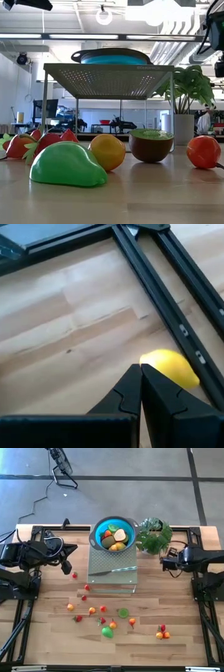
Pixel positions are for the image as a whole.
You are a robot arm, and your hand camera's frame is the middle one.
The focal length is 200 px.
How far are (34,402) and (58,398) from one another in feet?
0.09

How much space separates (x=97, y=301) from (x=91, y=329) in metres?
0.04

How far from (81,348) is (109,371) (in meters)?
0.04

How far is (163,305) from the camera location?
0.24 m

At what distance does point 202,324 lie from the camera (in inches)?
9.74

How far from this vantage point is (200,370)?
8.41 inches

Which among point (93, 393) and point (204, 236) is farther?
point (204, 236)

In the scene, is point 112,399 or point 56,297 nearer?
point 112,399

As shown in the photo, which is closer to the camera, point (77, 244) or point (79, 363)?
point (79, 363)

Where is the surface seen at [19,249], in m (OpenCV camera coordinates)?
(-0.121, -0.114, 0.271)

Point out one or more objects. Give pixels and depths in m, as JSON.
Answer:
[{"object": "lemon", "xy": [170, 367], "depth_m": 0.201}, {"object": "black rail", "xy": [188, 331], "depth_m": 0.226}]

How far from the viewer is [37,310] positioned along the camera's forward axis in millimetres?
268

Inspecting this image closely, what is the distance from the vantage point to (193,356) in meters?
0.22

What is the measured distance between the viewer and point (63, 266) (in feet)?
0.96

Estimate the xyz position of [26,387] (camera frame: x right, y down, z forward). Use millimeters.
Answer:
(-97, 58, 233)

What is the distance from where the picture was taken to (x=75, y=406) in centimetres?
22.4

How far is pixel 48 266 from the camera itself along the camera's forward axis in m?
0.29

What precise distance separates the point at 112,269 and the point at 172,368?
0.541 feet
